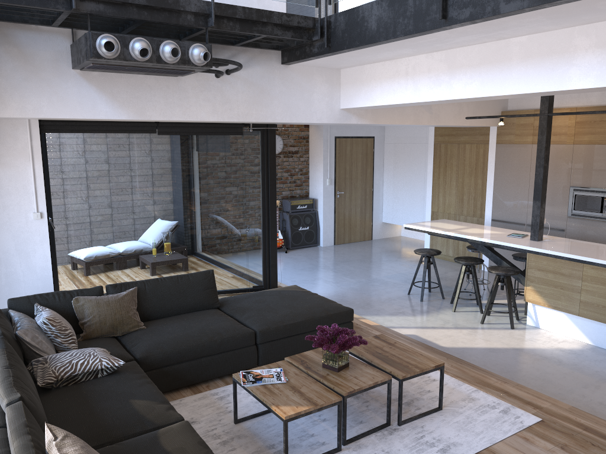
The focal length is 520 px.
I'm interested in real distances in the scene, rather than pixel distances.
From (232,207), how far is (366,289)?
226 cm

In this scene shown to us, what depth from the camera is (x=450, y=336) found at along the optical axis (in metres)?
5.57

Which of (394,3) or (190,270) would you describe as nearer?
(394,3)

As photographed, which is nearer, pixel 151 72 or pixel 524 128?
pixel 151 72

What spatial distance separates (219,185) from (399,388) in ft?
12.0

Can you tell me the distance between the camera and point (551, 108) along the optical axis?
5771 millimetres

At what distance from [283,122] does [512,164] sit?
152 inches

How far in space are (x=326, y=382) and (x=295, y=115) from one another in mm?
3411

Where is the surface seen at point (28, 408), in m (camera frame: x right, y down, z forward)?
(-1.29, 0.81, 2.46)

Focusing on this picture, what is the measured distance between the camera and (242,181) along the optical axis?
249 inches

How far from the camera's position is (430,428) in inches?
135

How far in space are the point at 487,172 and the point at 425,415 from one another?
214 inches

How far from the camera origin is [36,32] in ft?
14.3

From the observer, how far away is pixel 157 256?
6.18m

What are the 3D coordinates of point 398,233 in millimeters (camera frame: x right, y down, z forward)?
(2070, -40, 11368)

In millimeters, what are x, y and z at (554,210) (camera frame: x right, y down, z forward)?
(3492, -346, 7276)

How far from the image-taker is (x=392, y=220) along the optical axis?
425 inches

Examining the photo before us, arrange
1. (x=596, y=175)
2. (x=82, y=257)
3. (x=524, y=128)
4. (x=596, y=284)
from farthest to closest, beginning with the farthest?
(x=524, y=128), (x=596, y=175), (x=82, y=257), (x=596, y=284)

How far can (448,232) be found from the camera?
6.62m

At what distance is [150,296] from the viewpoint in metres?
4.43

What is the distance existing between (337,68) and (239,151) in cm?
148

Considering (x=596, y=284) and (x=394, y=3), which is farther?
(x=596, y=284)

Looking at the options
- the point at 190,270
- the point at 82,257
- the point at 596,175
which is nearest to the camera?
the point at 82,257
